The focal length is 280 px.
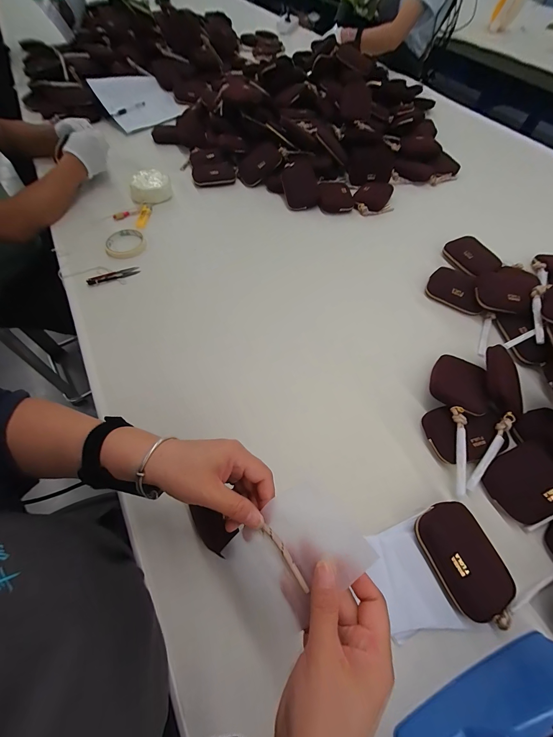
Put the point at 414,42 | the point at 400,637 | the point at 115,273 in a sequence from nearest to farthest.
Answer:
1. the point at 400,637
2. the point at 115,273
3. the point at 414,42

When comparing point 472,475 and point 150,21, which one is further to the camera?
point 150,21

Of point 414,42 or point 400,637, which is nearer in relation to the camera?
point 400,637

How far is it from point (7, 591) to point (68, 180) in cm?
90.6

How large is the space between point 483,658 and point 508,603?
67 millimetres

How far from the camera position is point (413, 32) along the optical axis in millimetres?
1183

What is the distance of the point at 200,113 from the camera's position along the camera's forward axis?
2.946 ft

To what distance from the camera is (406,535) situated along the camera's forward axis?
0.37 metres

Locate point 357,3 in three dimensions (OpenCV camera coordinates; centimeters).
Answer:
(38.4, -174.0, 132.7)

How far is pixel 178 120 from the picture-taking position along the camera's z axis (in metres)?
0.90

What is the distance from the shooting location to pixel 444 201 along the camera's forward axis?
2.477ft

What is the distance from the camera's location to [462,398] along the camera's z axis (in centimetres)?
43.4

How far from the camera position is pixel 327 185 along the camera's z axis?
76.2cm

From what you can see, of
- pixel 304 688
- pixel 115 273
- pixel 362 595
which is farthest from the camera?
pixel 115 273

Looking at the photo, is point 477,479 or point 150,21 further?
point 150,21

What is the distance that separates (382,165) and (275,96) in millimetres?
480

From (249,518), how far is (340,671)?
0.378 feet

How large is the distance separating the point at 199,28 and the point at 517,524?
6.722 feet

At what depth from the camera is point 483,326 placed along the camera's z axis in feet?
1.80

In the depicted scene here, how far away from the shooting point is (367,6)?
136.3 cm

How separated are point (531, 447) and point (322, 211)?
2.184ft

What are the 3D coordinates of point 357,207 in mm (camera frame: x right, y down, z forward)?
(212, -419, 724)

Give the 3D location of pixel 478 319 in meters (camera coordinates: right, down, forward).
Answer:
(0.403, -0.098, 0.556)
